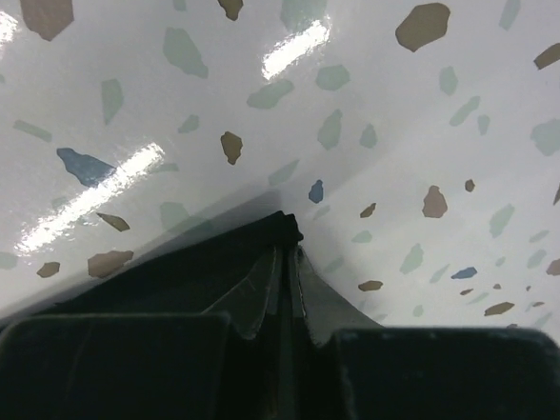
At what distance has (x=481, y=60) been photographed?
0.136 meters

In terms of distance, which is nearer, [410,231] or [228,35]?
[228,35]

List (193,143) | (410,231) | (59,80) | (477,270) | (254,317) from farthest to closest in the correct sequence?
1. (477,270)
2. (410,231)
3. (193,143)
4. (59,80)
5. (254,317)

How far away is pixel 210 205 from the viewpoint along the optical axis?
149 millimetres

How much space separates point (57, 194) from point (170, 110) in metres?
0.052

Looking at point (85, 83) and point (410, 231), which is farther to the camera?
point (410, 231)

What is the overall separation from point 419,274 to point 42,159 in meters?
0.181

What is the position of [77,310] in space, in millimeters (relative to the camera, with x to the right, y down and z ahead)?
(-90, 44, 166)

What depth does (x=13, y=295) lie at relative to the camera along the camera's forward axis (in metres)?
0.155

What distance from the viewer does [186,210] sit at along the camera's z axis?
0.486 feet

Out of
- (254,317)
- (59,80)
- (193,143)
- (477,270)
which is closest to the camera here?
(254,317)

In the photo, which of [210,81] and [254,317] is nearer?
[254,317]

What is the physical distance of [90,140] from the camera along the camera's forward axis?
4.90 inches

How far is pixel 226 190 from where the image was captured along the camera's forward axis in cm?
14.6

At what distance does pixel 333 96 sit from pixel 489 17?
0.060m

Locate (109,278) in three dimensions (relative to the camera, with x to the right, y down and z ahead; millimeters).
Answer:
(-73, 29, 160)

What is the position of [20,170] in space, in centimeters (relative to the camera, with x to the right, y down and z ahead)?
(-8.7, -1.3, 12.6)

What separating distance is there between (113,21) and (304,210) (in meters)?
0.095

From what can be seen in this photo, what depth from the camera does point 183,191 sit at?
0.143 metres

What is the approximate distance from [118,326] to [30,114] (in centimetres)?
11.1

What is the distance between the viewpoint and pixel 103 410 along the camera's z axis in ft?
0.097

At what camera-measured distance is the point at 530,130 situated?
0.159 meters
